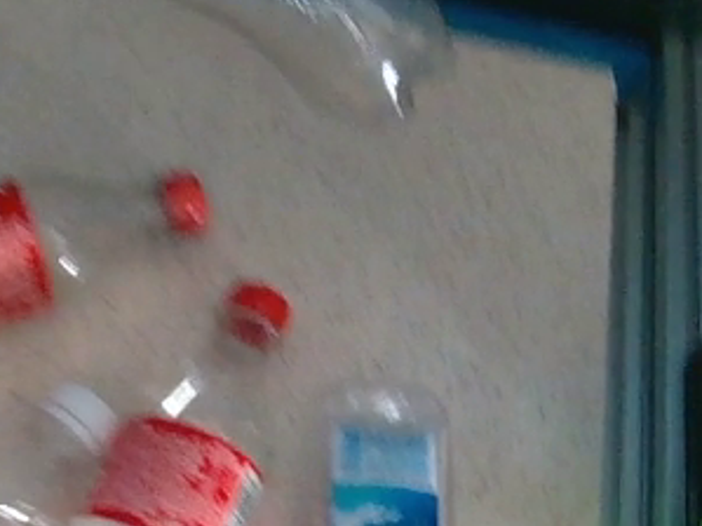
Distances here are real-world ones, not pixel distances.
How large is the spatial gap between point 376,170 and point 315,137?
3.8 cm

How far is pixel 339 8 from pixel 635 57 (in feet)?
0.99

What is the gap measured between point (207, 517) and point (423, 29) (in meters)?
0.21

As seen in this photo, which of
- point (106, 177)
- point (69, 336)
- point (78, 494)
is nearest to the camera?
point (78, 494)

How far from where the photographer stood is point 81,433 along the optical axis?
34.4 centimetres

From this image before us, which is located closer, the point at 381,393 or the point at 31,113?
the point at 381,393

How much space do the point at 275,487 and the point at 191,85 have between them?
0.775ft

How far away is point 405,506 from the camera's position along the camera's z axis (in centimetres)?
34.6

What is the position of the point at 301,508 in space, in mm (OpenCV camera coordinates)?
(-22, 107, 391)

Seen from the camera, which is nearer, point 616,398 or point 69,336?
point 69,336

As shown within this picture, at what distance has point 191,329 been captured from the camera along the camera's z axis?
42.8cm

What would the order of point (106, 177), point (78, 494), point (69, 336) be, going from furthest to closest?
point (106, 177)
point (69, 336)
point (78, 494)

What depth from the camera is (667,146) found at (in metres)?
0.56

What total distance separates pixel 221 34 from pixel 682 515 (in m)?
0.35

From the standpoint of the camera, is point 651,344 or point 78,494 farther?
point 651,344

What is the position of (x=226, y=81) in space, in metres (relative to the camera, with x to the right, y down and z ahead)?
(-0.071, -0.100, 0.521)

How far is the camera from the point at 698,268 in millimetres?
512

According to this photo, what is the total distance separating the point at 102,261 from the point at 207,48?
16.5 centimetres

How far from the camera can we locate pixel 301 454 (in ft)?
1.33

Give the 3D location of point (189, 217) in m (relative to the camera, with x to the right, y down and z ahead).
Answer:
(-0.075, -0.021, 0.417)

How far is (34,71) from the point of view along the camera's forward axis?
0.50 m

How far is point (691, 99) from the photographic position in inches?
22.92

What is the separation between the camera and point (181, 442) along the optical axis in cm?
33.2
